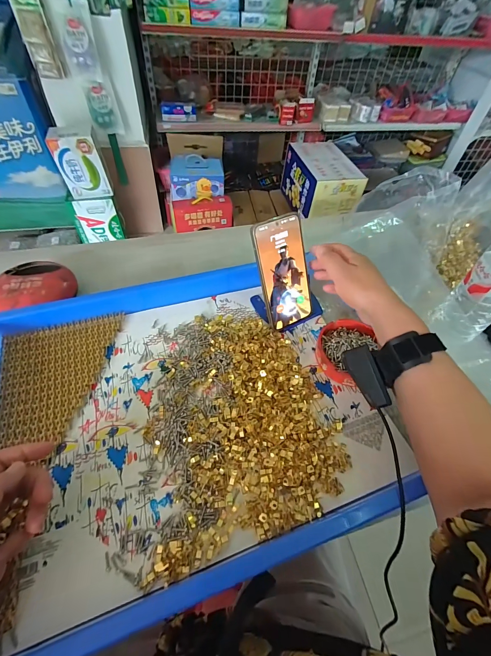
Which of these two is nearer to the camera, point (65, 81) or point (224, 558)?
point (224, 558)

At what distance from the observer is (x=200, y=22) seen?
1.315 m

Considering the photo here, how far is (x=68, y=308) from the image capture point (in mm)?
475

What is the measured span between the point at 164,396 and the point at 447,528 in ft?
1.012

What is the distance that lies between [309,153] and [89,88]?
42.54 inches

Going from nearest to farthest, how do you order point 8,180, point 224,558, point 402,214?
point 224,558, point 402,214, point 8,180

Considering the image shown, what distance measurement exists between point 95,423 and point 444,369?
1.275ft

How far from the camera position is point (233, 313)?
1.557ft

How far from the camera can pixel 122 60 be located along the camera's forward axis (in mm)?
1242

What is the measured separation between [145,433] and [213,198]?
4.646 ft

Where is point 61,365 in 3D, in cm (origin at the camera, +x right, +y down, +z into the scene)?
(-24.2, 4.9, 39.2)

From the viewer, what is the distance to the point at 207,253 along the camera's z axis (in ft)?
2.091

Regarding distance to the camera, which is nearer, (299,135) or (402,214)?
(402,214)

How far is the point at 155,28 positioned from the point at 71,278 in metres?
1.463

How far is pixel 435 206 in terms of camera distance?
484mm

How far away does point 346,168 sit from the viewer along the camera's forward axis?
4.929ft

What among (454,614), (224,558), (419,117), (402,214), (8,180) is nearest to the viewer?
(454,614)

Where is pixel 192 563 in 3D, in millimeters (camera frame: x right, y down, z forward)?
(-49, 218, 275)

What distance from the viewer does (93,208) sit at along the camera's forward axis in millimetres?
1465

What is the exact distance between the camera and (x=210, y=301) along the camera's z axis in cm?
49.0

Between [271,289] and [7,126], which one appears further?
[7,126]

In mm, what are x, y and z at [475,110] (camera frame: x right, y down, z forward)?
(1389, -1310, 1794)

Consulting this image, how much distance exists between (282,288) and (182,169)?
136.2 centimetres
